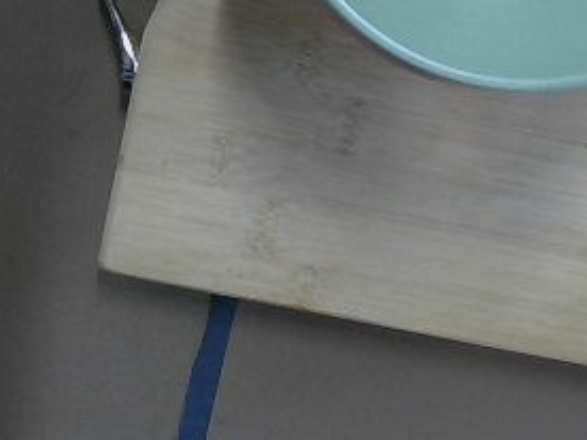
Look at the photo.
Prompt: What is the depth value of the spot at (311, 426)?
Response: about 34.5 centimeters

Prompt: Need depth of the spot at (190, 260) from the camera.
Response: about 32.2 centimeters

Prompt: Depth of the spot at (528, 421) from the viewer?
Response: about 35.2 centimeters

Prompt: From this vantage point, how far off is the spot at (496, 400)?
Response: about 35.0 centimeters

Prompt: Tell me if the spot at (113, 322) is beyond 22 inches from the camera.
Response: no

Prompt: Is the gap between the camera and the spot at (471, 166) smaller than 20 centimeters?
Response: no

